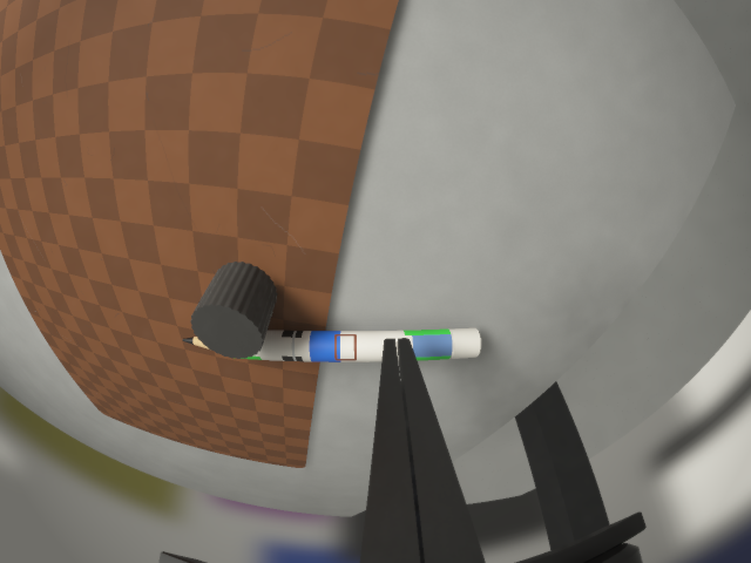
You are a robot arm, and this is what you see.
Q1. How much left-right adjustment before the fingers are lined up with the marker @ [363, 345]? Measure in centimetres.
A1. Left 1.2 centimetres.

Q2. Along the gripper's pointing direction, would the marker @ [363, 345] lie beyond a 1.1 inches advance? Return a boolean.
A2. False

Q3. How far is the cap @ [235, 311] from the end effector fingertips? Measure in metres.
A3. Approximately 0.057 metres.

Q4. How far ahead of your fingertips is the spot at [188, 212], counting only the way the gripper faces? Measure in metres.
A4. Approximately 0.024 metres.

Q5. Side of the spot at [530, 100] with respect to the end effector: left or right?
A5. Right.

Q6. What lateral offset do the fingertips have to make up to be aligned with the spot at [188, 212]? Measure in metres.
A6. Left 0.078 metres.

